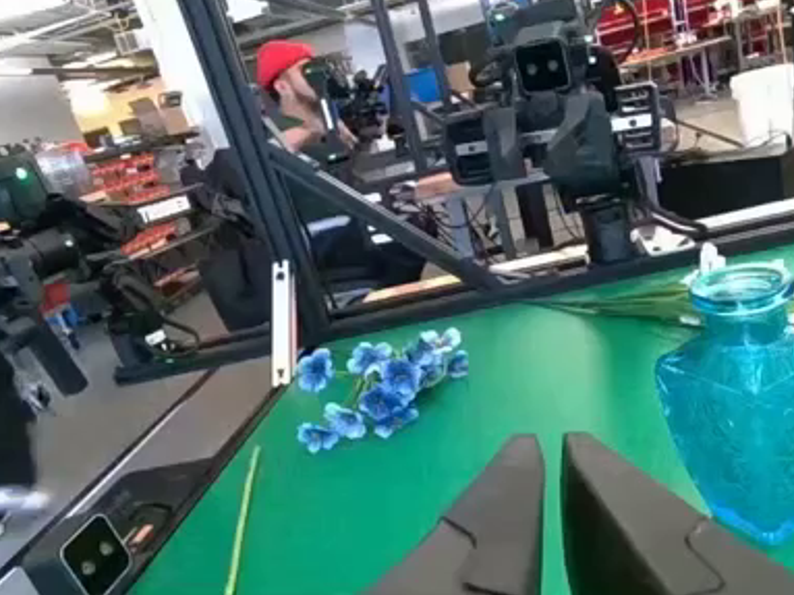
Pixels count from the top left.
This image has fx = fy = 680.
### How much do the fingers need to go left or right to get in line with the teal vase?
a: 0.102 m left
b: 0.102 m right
b: 0.102 m right

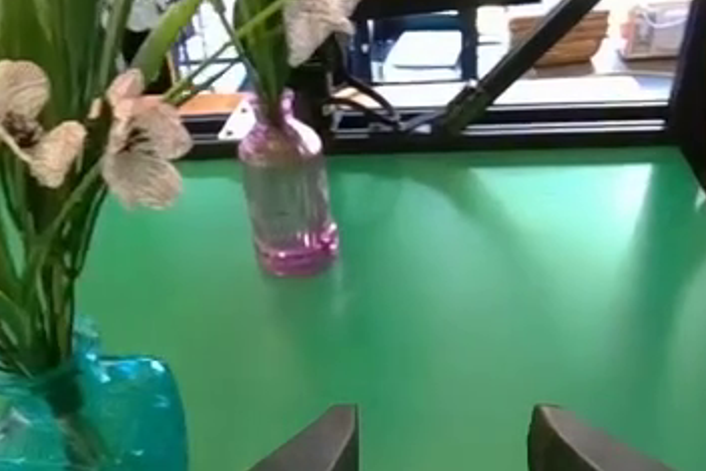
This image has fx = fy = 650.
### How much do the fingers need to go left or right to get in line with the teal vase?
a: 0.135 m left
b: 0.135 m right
a: 0.135 m left

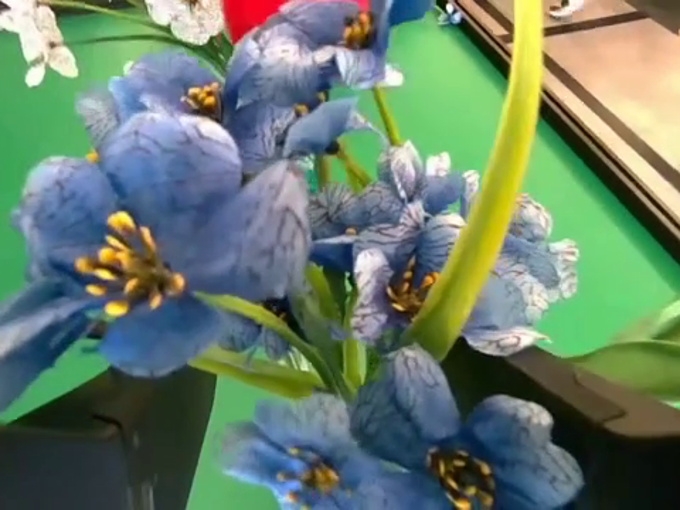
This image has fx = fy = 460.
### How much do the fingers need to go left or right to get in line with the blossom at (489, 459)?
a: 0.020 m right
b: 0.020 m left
a: 0.020 m right

